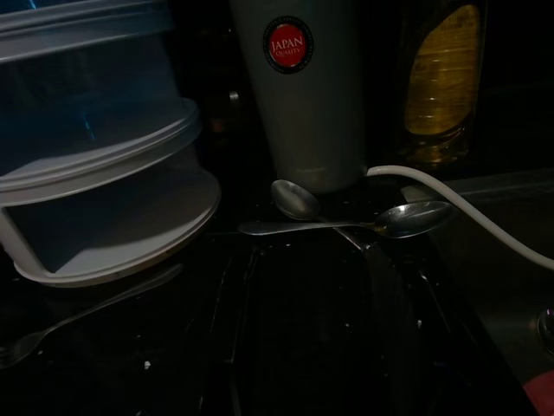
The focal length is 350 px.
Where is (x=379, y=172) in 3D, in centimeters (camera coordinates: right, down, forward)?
(11.2, -3.8, 40.7)

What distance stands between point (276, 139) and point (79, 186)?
0.626 feet

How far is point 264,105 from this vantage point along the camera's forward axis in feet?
1.18

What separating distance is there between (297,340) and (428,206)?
0.532ft

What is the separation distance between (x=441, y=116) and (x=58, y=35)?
376mm

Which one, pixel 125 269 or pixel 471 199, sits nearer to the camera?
pixel 125 269

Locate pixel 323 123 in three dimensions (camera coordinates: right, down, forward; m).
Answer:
(0.042, -0.082, 0.351)

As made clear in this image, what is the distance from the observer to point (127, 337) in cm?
26.1

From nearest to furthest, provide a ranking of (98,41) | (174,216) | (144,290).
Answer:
(98,41) → (144,290) → (174,216)

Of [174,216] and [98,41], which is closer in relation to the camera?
[98,41]

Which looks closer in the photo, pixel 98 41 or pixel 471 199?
pixel 98 41

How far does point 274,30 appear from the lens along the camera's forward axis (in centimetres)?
30.8

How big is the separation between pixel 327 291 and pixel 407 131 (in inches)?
9.77

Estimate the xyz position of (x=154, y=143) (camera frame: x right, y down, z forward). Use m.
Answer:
(-0.105, -0.052, 0.294)

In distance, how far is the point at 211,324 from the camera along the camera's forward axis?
0.07m

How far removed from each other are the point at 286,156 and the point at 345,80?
97mm

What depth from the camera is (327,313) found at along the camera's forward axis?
250 millimetres

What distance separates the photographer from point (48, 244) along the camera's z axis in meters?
0.32

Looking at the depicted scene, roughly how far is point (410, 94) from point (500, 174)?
13.6 cm

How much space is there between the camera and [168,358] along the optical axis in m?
0.24

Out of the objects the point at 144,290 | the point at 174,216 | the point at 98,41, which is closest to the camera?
the point at 98,41

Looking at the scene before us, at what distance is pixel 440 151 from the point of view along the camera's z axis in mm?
422

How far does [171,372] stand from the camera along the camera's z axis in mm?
229
